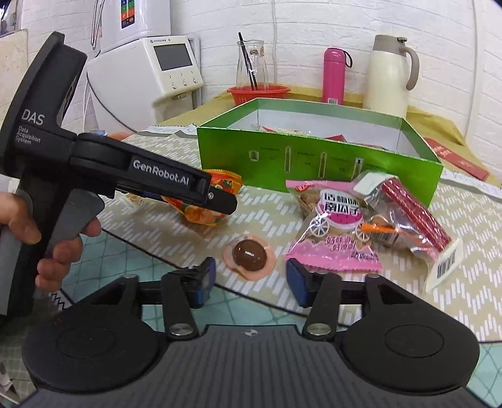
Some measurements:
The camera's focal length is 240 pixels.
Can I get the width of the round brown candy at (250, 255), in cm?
I'd estimate 3 centimeters.

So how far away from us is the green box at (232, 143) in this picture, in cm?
Approximately 25 centimeters.

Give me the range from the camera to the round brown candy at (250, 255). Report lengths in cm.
Looks like 17 centimeters.

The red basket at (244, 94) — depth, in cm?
About 57 centimeters from the camera.

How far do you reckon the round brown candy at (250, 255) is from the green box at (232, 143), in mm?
I get 135 millimeters.

